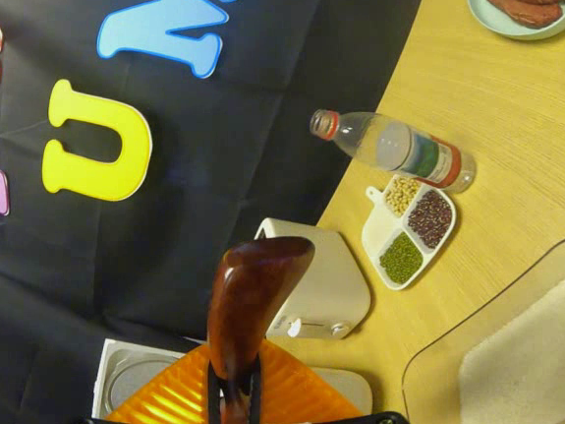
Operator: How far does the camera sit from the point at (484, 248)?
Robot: about 32.1 centimeters
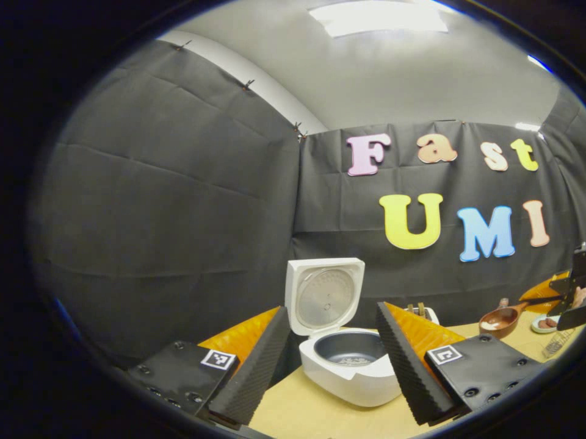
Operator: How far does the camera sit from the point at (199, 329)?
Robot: about 64.6 centimeters
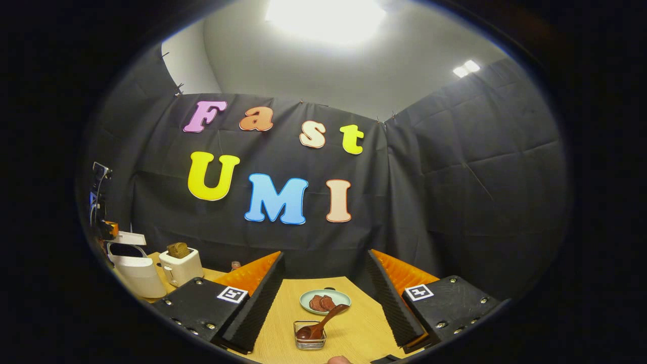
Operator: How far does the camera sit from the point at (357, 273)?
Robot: about 86.3 centimeters
